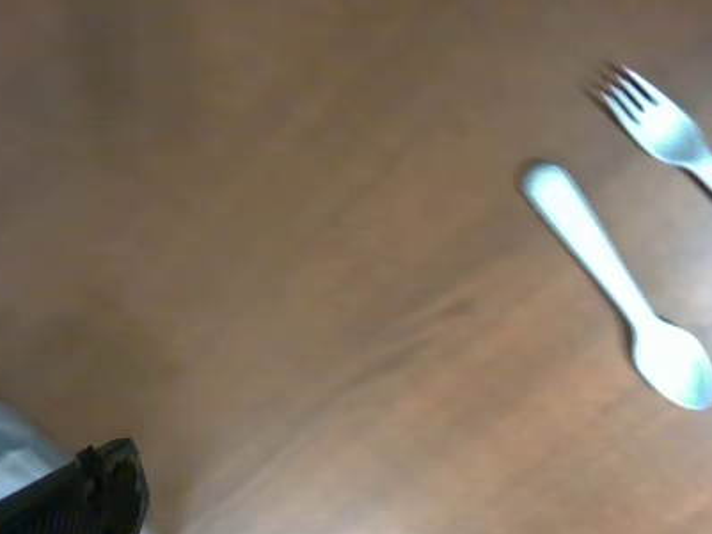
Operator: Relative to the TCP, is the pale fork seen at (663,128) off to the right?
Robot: Yes
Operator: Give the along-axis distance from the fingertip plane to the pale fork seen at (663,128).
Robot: Roughly 22.2 cm ahead of the tips.
